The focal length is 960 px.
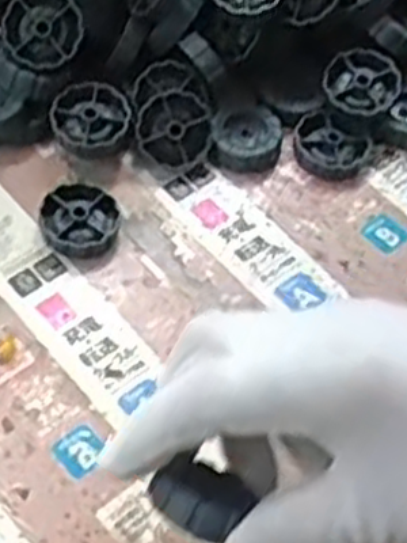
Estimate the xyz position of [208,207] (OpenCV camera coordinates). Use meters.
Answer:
(0.002, -0.032, 0.482)

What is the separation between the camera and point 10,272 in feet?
1.481

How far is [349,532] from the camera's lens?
0.304 m

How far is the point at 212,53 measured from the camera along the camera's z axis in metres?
0.486

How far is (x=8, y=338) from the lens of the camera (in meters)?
0.431

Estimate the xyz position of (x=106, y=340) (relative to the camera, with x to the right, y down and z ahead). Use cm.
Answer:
(-4.5, 3.1, 43.6)

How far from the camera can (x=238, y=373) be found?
305 mm

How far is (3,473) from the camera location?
15.64 inches

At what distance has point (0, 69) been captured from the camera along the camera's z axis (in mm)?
478

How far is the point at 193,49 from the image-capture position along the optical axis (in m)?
0.497

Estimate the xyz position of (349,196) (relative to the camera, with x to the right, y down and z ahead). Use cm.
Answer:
(7.4, -3.8, 49.0)

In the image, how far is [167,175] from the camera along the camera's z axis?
48.9 cm
